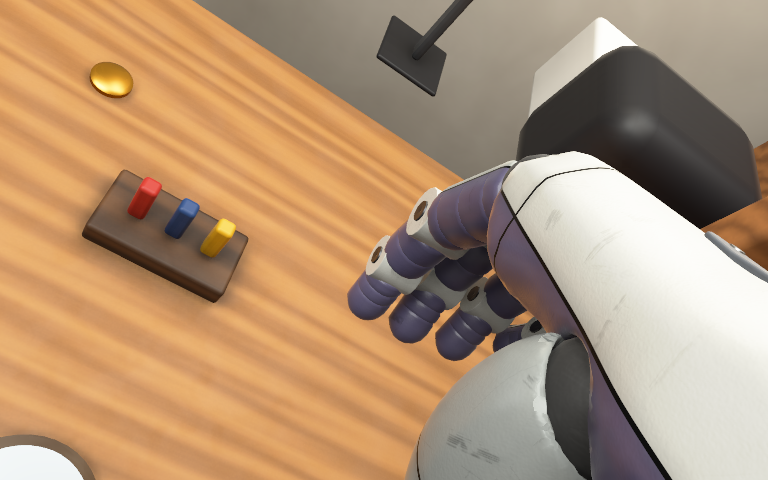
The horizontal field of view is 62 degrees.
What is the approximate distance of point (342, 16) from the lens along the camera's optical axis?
5.237 feet

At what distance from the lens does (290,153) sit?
0.721 m

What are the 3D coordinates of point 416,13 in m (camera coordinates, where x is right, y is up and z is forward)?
(0.078, 0.543, 1.543)

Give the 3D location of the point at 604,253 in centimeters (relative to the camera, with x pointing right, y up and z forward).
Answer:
(3.5, -0.2, 10.1)

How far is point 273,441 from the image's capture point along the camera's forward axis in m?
0.569

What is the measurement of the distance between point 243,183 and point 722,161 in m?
0.566

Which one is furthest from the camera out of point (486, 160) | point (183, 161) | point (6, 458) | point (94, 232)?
point (486, 160)

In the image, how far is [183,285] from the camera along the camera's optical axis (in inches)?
22.86

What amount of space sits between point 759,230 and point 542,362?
0.605 m

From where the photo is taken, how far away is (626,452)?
7.9 cm

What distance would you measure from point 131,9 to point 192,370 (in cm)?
39.6

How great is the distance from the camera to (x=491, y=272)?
816mm

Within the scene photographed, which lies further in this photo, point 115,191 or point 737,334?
point 115,191

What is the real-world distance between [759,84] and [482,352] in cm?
115.8

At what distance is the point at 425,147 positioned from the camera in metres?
1.875

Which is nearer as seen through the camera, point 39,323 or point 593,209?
point 593,209

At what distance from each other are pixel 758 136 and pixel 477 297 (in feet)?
5.470

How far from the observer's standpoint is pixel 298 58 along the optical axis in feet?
5.671

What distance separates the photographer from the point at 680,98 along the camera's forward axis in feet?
2.596

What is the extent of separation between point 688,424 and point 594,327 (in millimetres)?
22

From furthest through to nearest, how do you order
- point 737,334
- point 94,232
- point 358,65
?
point 358,65 → point 94,232 → point 737,334

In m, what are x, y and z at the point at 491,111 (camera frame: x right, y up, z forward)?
(0.287, 0.343, 1.719)
